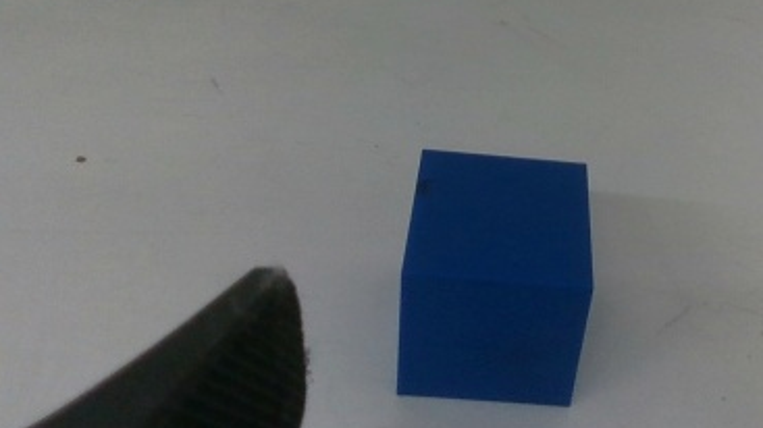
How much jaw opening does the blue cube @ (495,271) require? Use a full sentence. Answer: The width across the blue cube @ (495,271) works out to 48 millimetres.
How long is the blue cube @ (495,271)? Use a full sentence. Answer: The actual length of the blue cube @ (495,271) is close to 69 millimetres.
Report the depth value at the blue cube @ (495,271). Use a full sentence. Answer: The camera sees the blue cube @ (495,271) at a depth of 240 millimetres.
